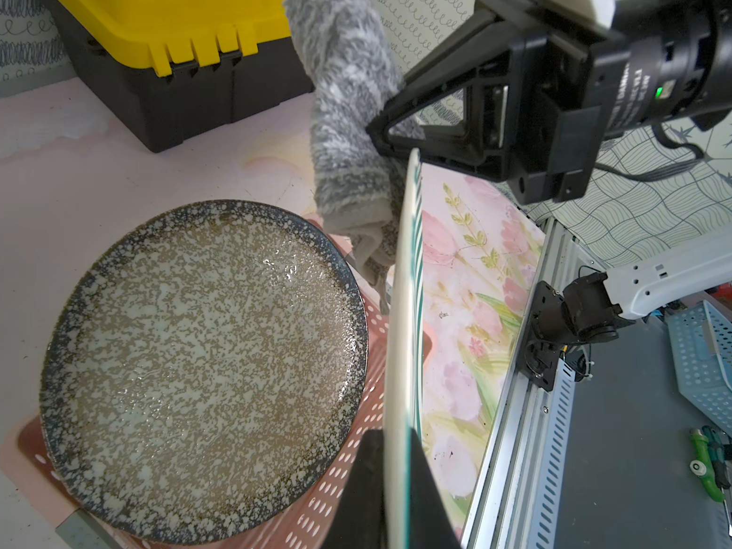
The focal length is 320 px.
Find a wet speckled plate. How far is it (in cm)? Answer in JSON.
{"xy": [202, 373], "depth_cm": 26.9}
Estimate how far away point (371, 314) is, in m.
0.40
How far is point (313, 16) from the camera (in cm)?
14.5
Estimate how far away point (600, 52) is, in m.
0.12
